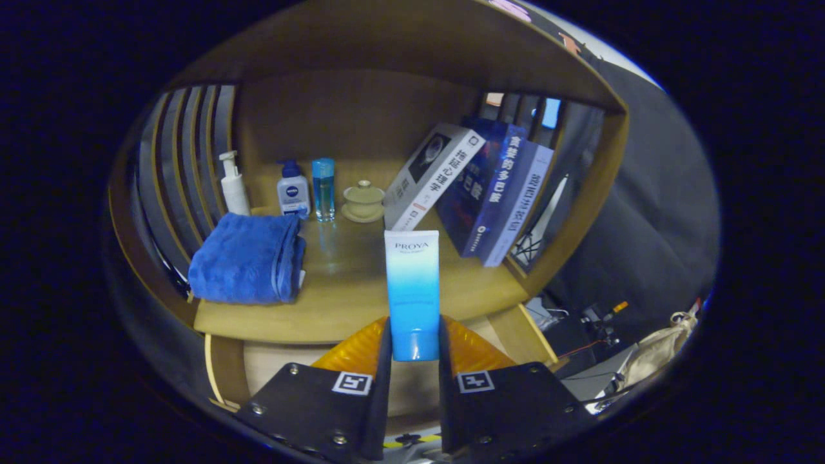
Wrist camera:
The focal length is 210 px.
camera-relative depth of the folded blue towel located at (248,258) versus the small blue-capped bottle: closer or farther?
Closer
Which way, up or down in the image, would the white-to-blue cosmetic tube have to slide to end up at the small blue-capped bottle?
Up
Compared with the folded blue towel located at (248,258), which side is the white-to-blue cosmetic tube on in the image, left or right?
Right
quick one: in the image, would the white-to-blue cosmetic tube go down or up to get to the lidded cup?
Up
